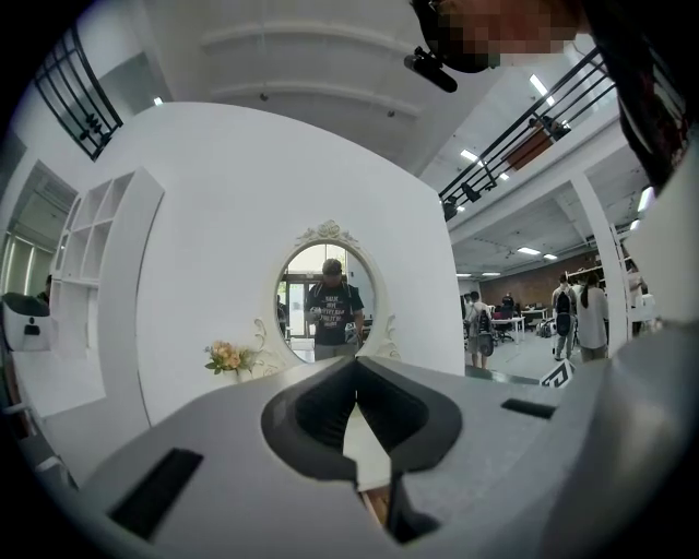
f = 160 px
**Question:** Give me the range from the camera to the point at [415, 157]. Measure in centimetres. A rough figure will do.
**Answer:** About 402 centimetres

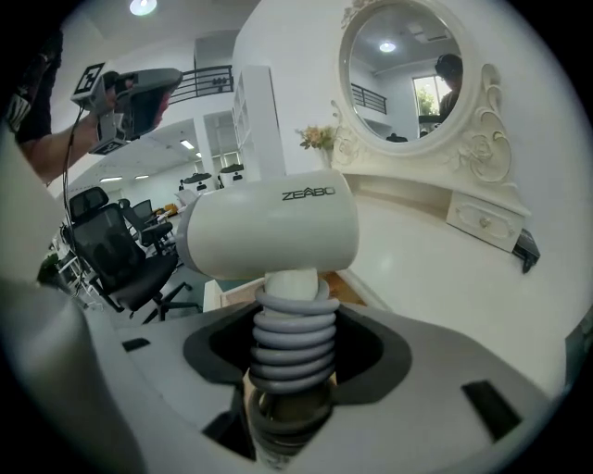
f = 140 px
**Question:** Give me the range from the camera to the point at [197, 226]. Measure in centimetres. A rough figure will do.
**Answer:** About 7 centimetres

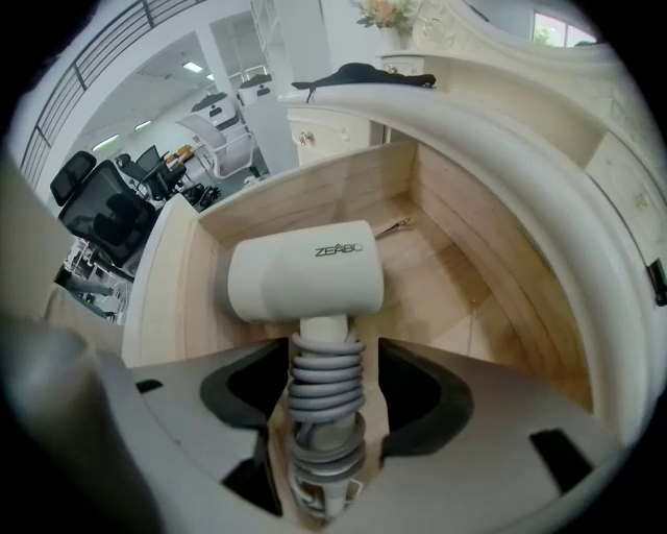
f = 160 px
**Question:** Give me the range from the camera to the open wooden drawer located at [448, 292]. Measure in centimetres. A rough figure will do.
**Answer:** About 14 centimetres

